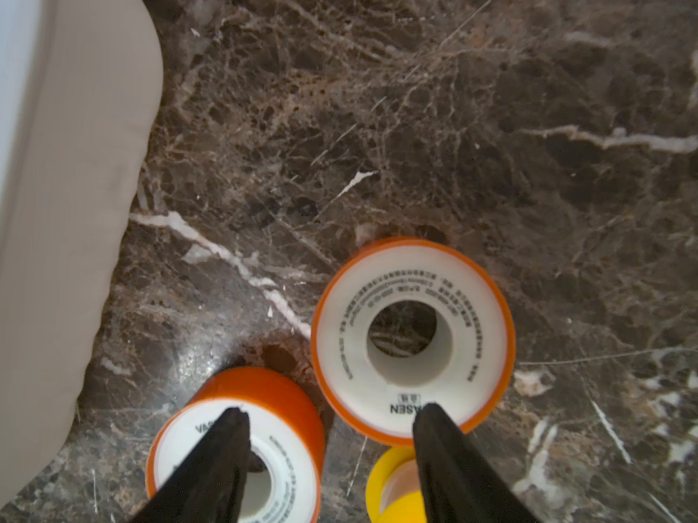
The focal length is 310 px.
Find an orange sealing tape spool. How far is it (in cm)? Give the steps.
Pixel: (377, 388)
Edges: (313, 364), (510, 314)
Apparent size = √((510 - 313)² + (364 - 314)²) = 203 px
Physical size ≈ 7.3 cm
Depth = focal length · physical size / apparent size = 310 · 7.3 / 203 = 11.1 cm
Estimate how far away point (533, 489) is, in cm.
13.9
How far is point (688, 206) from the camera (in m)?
0.121
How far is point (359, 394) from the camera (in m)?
0.118
